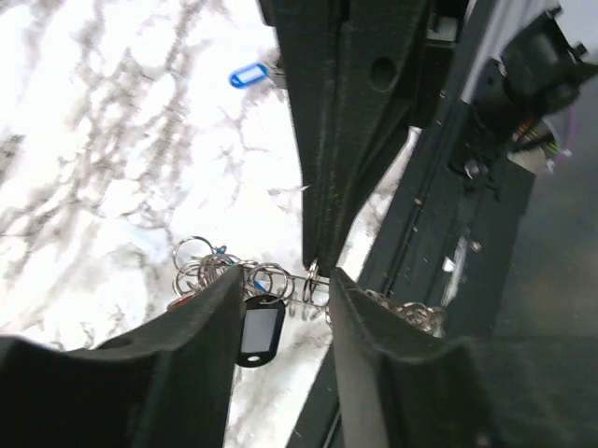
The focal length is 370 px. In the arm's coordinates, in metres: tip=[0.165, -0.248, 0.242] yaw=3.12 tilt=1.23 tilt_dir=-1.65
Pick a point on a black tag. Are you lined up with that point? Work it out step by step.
Black tag: pixel (264, 317)
Going straight down, the gripper lands at: (255, 324)
Offset right in the image ≈ -0.007 m (measured in the arm's xy plane; from this camera angle, the point appears right of the landing spot)
Offset up in the image ≈ -0.015 m
Image right, in the arm's axes = (cos(yaw), sin(yaw)) = (cos(3.12), sin(3.12)) = (-1.000, 0.022)
Image up, in the arm's axes = (-sin(yaw), cos(yaw)) = (-0.022, -1.000)
Move = offset right × image right + offset up × image up = -0.007 × (-1.000, 0.022) + (-0.015) × (-0.022, -1.000) = (0.007, 0.015) m
Goal = tip + move = (0.165, -0.248) + (0.007, 0.015) = (0.172, -0.233) m
Distance to move = √(0.007² + 0.015²) = 0.017 m
Lined up (within 0.02 m)? 0.017 < 0.02, so yes
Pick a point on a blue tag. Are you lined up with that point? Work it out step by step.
Blue tag: pixel (252, 74)
Going straight down, the gripper lands at: (255, 324)
Offset right in the image ≈ -0.017 m
Offset up in the image ≈ 0.293 m
Image right, in the arm's axes = (cos(yaw), sin(yaw)) = (cos(3.12), sin(3.12)) = (-1.000, 0.022)
Image up, in the arm's axes = (-sin(yaw), cos(yaw)) = (-0.022, -1.000)
Move = offset right × image right + offset up × image up = -0.017 × (-1.000, 0.022) + 0.293 × (-0.022, -1.000) = (0.011, -0.293) m
Goal = tip + move = (0.165, -0.248) + (0.011, -0.293) = (0.176, -0.541) m
Distance to move = √(0.011² + (-0.293)²) = 0.293 m
Lined up (within 0.02 m)? 0.293 ≥ 0.02, so no
